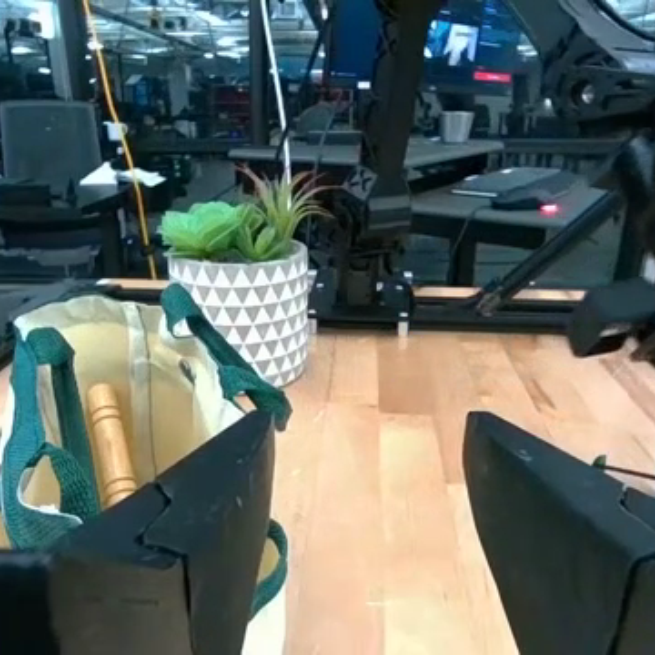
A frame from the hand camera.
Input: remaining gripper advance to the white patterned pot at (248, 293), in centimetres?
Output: 40.5 cm
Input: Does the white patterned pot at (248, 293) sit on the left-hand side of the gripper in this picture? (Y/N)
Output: Y
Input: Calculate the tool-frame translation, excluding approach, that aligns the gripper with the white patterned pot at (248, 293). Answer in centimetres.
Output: left: 6.9 cm and down: 9.0 cm
